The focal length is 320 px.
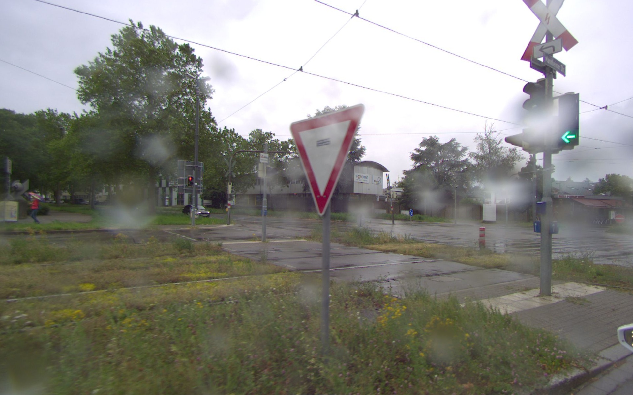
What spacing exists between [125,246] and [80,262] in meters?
1.86

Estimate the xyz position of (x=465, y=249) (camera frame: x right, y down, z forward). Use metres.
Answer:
(4.96, 1.60, 10.99)

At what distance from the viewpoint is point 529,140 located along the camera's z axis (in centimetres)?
556

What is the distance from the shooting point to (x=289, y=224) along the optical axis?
8.12 feet

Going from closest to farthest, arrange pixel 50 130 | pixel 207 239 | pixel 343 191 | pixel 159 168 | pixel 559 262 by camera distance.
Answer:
pixel 343 191 → pixel 559 262 → pixel 207 239 → pixel 159 168 → pixel 50 130

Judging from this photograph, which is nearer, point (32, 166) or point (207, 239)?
point (207, 239)

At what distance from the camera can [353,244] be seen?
12.2m

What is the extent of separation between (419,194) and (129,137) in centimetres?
3754

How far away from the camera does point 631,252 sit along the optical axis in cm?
789

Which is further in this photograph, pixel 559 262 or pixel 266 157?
pixel 266 157

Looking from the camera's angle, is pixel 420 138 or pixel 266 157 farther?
pixel 420 138

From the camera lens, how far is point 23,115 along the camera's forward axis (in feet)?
190

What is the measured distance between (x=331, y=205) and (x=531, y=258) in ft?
28.1

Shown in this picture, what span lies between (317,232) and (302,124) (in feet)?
2.72

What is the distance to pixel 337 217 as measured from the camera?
2.36 metres

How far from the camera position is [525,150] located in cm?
579

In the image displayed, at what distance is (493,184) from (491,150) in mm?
5321

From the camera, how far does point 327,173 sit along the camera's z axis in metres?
2.22

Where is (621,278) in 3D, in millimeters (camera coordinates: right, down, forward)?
(5970, 1491, 6402)

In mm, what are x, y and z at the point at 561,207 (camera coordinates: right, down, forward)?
(37192, 1112, 49690)

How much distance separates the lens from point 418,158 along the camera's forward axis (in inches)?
3032

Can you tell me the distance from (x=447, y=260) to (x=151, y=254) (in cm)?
786

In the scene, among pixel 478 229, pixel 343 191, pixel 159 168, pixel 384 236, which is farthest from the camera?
pixel 159 168
